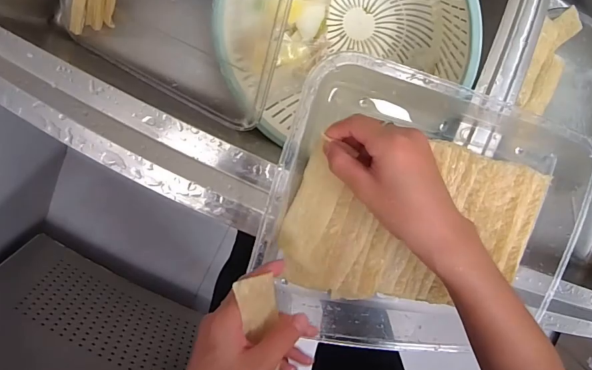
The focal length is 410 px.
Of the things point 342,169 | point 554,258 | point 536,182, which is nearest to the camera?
point 342,169

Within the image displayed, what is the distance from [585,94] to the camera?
48.2 cm

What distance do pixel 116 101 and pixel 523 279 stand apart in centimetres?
47.2

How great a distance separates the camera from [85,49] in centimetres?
46.1

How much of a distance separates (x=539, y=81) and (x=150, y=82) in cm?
50.3

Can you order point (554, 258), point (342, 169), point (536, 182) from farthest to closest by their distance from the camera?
point (554, 258) → point (536, 182) → point (342, 169)

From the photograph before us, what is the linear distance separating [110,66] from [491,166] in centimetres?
44.5

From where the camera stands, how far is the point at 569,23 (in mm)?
448

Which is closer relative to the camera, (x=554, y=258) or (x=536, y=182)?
(x=536, y=182)

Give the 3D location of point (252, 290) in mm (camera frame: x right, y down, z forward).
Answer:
(-30, 76, 285)

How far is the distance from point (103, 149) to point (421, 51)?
36.6 centimetres

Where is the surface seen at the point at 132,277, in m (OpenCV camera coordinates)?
(-0.466, 0.282, 1.104)

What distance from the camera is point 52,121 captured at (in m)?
0.323

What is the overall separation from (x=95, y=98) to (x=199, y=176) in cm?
11.8

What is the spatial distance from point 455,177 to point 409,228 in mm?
116

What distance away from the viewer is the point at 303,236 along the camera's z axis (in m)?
0.355

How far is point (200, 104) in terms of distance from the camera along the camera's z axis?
44.8 cm

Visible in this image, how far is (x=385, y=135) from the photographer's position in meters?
0.273

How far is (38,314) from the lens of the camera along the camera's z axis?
0.769 m

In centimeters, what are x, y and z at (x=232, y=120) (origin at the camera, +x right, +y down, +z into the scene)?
(-6.9, -6.9, 44.1)

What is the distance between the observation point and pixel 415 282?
15.08 inches
